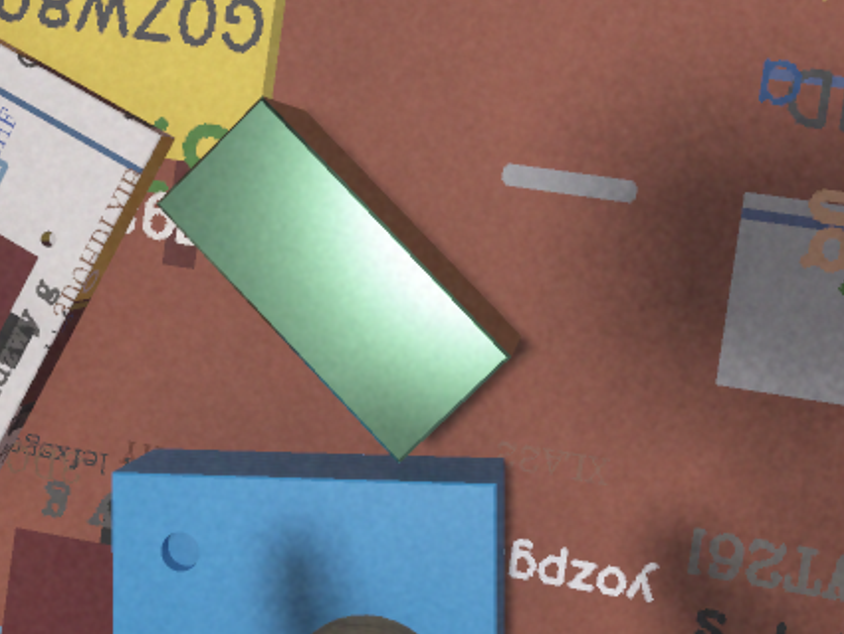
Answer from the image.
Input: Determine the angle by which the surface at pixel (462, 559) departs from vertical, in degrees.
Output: About 90 deg.
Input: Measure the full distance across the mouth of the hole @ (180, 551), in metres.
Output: About 0.009m.
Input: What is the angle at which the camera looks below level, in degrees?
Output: About 80 deg.
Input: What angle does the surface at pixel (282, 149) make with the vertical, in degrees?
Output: About 90 deg.
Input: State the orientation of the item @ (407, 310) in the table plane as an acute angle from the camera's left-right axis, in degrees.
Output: About 46 deg.
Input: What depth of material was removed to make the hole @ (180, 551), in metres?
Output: About 0.005m.
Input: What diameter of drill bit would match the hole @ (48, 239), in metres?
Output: About 0.004m.
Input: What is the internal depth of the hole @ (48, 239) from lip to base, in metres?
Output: About 0.005m.
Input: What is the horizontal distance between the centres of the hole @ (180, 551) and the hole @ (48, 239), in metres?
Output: About 0.084m.
